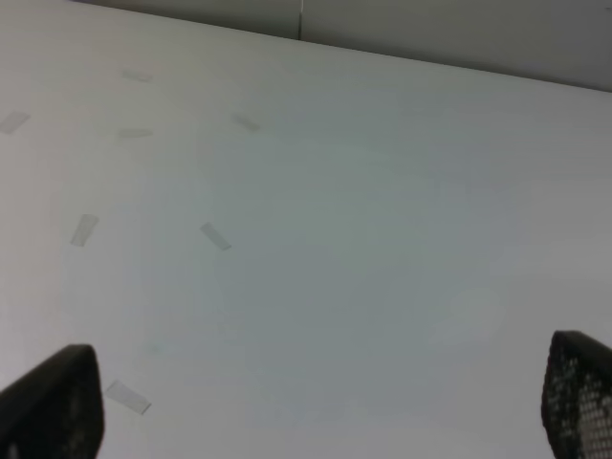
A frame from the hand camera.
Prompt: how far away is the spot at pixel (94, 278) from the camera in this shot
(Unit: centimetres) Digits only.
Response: 40.7

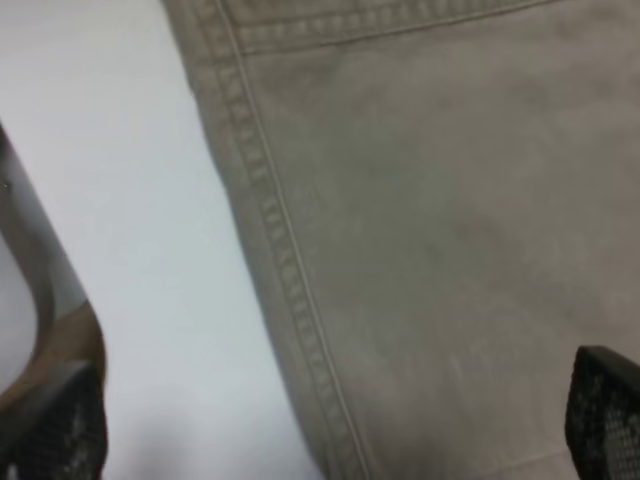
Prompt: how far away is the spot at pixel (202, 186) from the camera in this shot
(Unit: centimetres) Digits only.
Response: 20.5

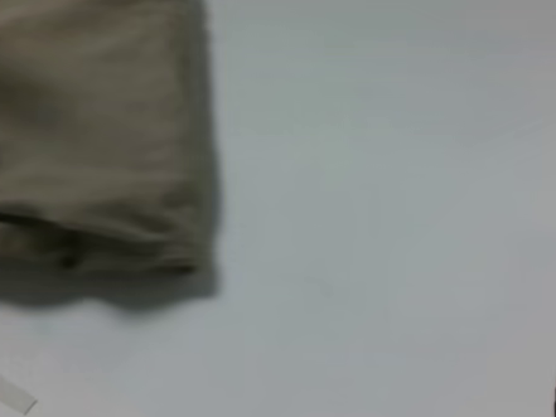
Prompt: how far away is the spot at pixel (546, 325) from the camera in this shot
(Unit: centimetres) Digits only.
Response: 42.1

